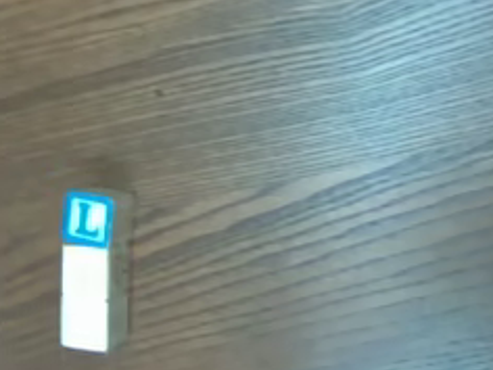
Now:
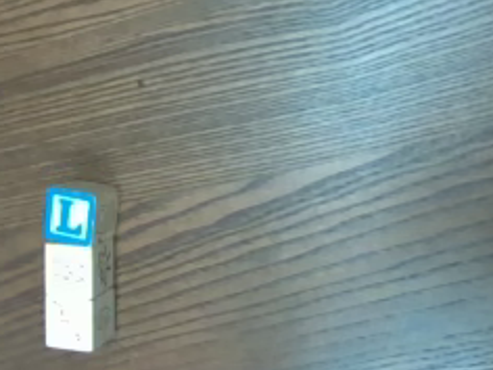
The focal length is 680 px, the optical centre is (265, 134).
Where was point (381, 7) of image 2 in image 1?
[389, 21]
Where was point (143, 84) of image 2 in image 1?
[161, 94]
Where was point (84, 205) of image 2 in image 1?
[102, 208]
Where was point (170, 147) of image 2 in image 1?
[186, 154]
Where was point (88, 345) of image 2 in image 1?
[103, 347]
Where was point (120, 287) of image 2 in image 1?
[134, 290]
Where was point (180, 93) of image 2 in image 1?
[197, 102]
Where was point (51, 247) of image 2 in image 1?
[68, 249]
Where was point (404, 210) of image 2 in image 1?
[411, 217]
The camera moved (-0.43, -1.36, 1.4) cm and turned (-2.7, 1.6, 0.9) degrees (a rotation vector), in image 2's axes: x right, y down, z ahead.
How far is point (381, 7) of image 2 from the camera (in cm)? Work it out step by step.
Same point in image 1: (389, 21)
Lens distortion: small
Without the rotation = (389, 21) rotated by (2.7, -1.6, -0.9) degrees = (368, -13)
Disparity in y = -13 − 7 = -20 px
Pixels from centre = -13 − 134 = -147 px
Depth = (focal length × move down − pixels from centre × move ahead) / disparity = (680 × (-1.36) − (-147) × 1.4) / (-20) = (-924.8 − (-205.8)) / (-20) = -719 / (-20) = 36.0 cm
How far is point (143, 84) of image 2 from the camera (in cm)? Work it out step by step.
Same point in image 1: (161, 94)
Lens distortion: small
Without the rotation = (161, 94) rotated by (2.7, -1.6, -0.9) degrees = (140, 63)
Disparity in y = 63 − 84 = -21 px
Pixels from centre = 63 − 134 = -71 px
Depth = (focal length × move down − pixels from centre × move ahead) / disparity = (680 × (-1.36) − (-71) × 1.4) / (-21) = (-924.8 − (-99.4)) / (-21) = -825.4 / (-21) = 39.3 cm
